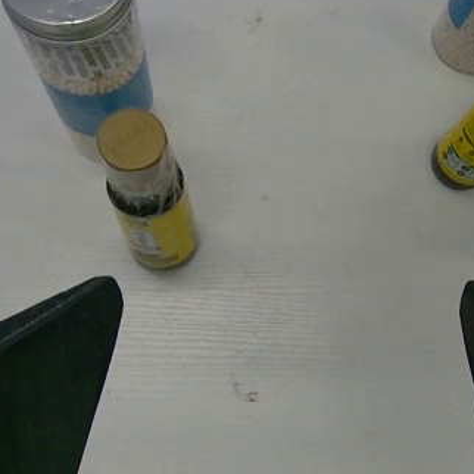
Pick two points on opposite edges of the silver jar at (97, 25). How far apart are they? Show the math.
Physical size ≈ 5.6 cm
Edge pixels: (31, 60), (134, 7)
Size in the image = √((134 - 31)² + (60 - 7)²) = 116 px
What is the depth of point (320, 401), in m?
0.357
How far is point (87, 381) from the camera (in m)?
0.129
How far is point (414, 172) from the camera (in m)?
0.415
